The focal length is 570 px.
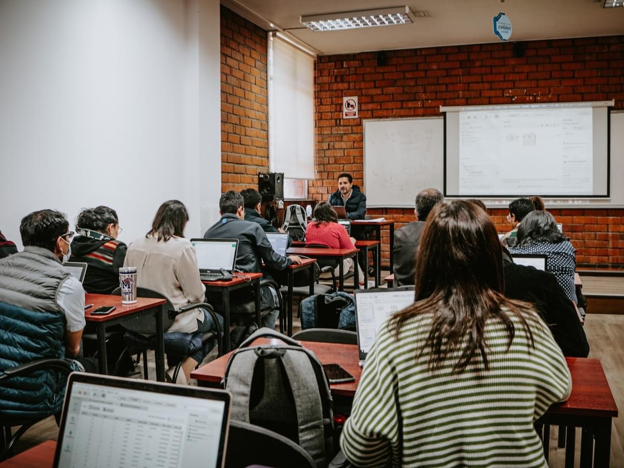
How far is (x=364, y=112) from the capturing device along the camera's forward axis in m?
8.51

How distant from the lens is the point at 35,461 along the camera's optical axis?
4.34 feet

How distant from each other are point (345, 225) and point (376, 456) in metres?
5.66

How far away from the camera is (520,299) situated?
2.30 m

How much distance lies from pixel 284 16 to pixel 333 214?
2.61 m

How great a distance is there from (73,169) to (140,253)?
1253 millimetres

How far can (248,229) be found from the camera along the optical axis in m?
4.29

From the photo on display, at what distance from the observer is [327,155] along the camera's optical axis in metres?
8.75

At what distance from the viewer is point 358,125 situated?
8.57 m

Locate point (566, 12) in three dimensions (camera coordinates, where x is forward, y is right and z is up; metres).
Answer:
(6.45, 2.90, 2.52)

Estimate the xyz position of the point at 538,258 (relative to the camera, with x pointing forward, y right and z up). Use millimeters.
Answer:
(3244, 1290, -140)

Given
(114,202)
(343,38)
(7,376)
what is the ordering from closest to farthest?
(7,376) < (114,202) < (343,38)

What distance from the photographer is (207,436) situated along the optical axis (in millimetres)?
998

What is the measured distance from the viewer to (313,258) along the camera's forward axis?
17.2 feet

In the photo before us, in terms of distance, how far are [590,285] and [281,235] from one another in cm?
396

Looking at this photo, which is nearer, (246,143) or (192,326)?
(192,326)

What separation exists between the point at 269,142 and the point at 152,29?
8.69 ft

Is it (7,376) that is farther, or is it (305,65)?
(305,65)

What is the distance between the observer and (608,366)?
4.28 m

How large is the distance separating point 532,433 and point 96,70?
4195mm

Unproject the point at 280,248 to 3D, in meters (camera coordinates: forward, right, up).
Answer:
(4.94, -0.27, -0.12)

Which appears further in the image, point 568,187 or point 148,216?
point 568,187

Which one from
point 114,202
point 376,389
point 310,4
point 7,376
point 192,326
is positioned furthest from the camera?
point 310,4
